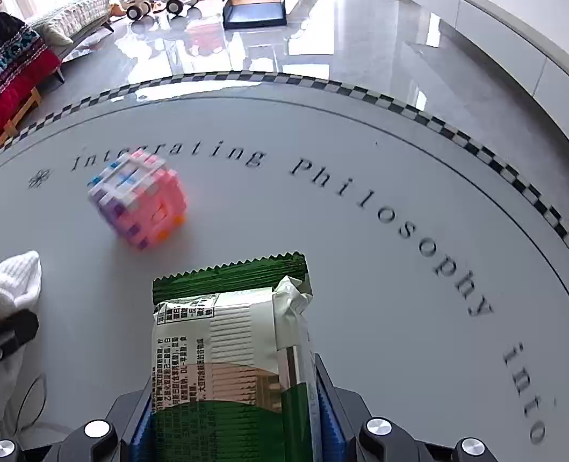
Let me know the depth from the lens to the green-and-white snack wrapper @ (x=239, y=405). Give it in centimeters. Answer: It's roughly 7.6 centimeters from the lens.
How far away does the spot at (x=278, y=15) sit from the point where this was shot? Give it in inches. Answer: Roughly 62.7 inches from the viewpoint.
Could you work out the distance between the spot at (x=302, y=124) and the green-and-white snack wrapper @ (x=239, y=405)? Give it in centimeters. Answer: That's roughly 20.9 centimeters.
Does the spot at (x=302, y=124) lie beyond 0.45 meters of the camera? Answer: no
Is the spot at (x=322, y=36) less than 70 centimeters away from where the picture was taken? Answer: no
